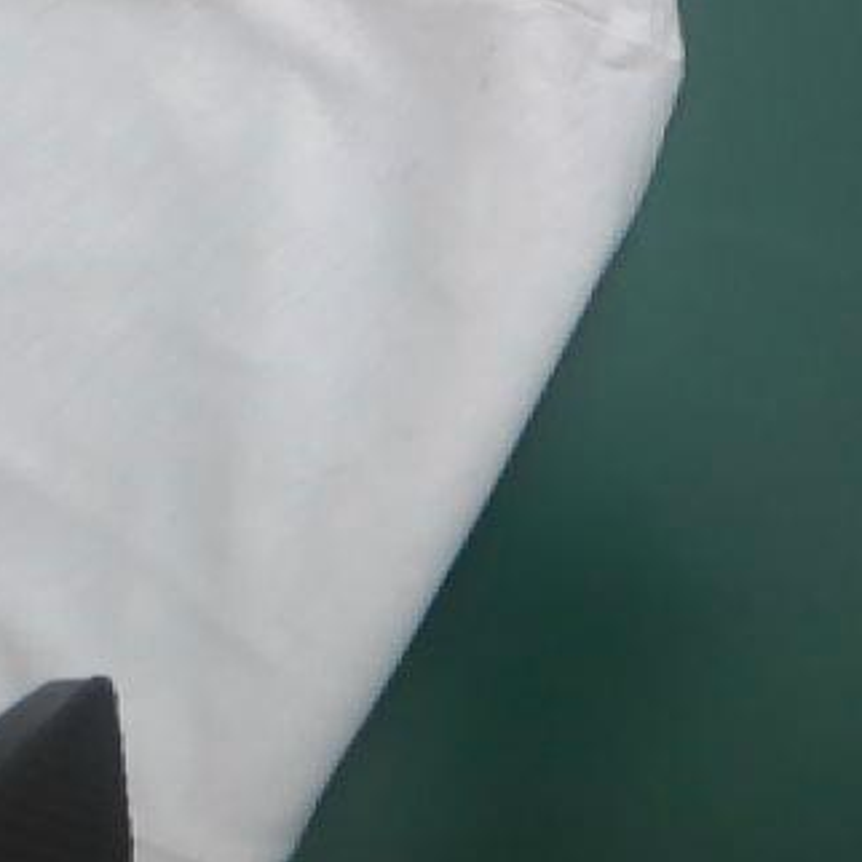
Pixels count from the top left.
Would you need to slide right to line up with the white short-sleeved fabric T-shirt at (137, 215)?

No

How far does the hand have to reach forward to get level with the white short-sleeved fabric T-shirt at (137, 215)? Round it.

Around 0.16 meters forward.

